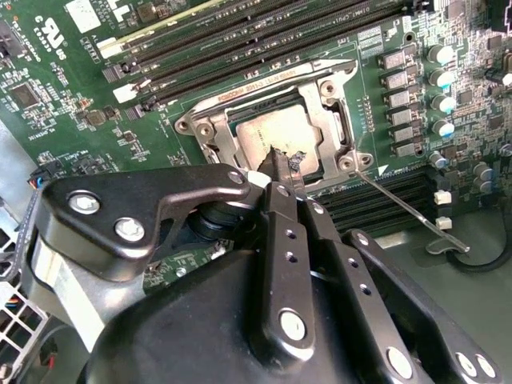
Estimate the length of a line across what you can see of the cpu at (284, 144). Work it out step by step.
Physical size ≈ 4.2 cm
Edges: (247, 156), (318, 134)
Apparent size = √((318 - 247)² + (156 - 134)²) = 74 px
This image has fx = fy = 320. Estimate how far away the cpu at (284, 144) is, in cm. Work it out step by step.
Depth = focal length · physical size / apparent size = 320 · 4.2 / 74 = 18.2 cm
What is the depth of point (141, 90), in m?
0.156
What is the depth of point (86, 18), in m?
0.151
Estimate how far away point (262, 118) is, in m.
0.169
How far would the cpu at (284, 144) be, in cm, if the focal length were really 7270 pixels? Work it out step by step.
Depth = focal length · physical size / apparent size = 7270 · 4.2 / 74 = 412.6 cm
